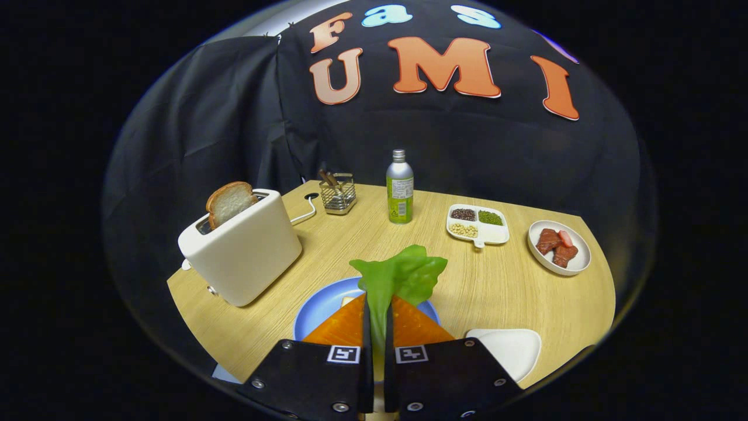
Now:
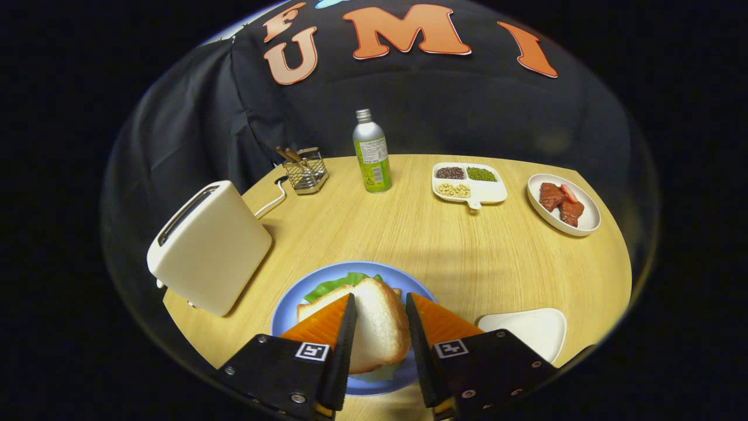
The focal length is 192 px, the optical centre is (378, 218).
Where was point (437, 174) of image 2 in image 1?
[452, 214]
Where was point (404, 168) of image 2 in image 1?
[425, 204]
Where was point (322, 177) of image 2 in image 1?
[352, 201]
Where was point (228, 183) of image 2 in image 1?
[277, 194]
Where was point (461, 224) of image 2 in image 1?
[466, 258]
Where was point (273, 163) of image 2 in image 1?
[301, 177]
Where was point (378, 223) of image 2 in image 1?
[397, 249]
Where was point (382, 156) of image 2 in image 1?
[408, 194]
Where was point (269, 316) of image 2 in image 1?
[289, 314]
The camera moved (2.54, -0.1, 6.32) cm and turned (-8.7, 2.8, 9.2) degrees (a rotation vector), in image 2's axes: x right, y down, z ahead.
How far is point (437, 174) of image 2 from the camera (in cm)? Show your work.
In image 1: (452, 214)
Lens distortion: too large to triangulate
Depth ≈ 41.4 cm
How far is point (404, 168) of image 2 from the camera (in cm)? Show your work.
In image 1: (425, 204)
Lens distortion: too large to triangulate
Depth ≈ 48.8 cm
